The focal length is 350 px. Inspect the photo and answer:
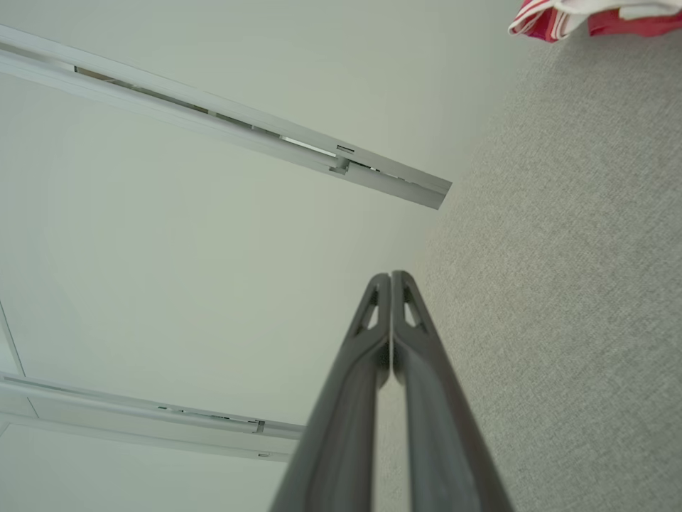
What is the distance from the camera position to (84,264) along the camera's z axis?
0.934m

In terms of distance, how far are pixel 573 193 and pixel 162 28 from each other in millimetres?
691

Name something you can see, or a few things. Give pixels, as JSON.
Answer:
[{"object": "garment", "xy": [642, 15]}]

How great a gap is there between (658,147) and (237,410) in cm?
138.5

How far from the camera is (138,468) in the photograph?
1.163m

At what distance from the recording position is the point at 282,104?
66.6 cm

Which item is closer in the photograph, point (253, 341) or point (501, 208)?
point (501, 208)

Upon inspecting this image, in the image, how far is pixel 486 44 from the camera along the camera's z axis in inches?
22.67

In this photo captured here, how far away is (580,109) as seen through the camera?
0.711 feet

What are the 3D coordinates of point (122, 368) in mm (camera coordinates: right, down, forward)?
(-690, 358, 1175)

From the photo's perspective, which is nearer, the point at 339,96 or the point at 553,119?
the point at 553,119

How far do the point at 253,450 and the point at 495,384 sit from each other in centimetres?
128.2

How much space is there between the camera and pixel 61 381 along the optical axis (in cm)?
111.2

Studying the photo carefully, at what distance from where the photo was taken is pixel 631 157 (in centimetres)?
16.8

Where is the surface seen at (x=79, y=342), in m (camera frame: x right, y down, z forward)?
(-0.735, 0.243, 1.050)

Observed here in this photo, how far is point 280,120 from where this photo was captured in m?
0.685

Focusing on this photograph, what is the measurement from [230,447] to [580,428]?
135.3 centimetres

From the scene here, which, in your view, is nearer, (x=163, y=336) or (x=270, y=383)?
(x=163, y=336)
